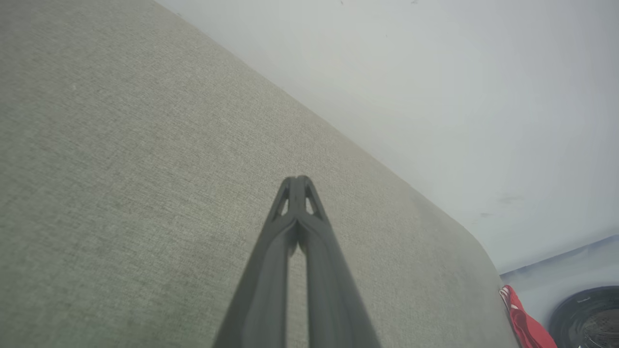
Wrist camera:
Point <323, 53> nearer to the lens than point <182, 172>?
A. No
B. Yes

A. No

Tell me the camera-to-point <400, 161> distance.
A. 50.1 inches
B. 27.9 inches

B. 27.9 inches

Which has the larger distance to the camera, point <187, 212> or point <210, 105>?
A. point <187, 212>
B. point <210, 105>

B. point <210, 105>

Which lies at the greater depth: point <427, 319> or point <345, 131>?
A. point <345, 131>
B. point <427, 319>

A. point <345, 131>

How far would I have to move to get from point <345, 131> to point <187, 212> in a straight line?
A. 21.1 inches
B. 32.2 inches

A. 21.1 inches

